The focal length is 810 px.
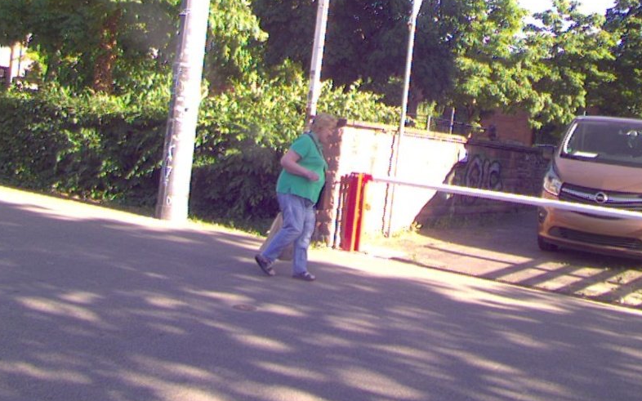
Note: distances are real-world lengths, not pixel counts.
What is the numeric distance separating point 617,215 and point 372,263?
2.80m

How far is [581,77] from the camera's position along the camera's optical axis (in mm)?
33146

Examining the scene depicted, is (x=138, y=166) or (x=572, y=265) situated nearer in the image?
(x=572, y=265)

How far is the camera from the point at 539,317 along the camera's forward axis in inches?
292

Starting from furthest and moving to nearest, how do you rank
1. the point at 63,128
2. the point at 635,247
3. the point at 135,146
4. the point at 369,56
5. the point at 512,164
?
the point at 369,56 → the point at 512,164 → the point at 63,128 → the point at 135,146 → the point at 635,247

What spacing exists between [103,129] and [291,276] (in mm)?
7382

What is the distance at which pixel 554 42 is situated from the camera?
3409 cm

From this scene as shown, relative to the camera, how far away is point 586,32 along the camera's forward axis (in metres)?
34.3

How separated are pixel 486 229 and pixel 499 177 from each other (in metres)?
1.87

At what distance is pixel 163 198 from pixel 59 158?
8.82ft

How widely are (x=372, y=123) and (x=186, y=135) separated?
8.31ft

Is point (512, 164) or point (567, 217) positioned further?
point (512, 164)

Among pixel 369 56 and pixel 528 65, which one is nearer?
pixel 369 56

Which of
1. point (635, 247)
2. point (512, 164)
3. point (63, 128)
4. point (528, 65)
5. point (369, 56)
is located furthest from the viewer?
point (528, 65)

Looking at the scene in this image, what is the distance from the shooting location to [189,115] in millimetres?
10957

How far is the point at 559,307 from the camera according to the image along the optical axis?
8.03m

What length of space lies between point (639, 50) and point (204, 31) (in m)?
26.9

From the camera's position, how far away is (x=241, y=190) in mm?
11651

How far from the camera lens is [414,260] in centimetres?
992

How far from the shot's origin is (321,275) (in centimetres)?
834

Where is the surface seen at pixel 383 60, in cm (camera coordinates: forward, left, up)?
(2138, -170, 361)

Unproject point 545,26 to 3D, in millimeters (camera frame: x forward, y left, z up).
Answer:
(35364, -10064, 7512)

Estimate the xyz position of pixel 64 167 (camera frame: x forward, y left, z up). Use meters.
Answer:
(13.01, 4.07, 0.53)
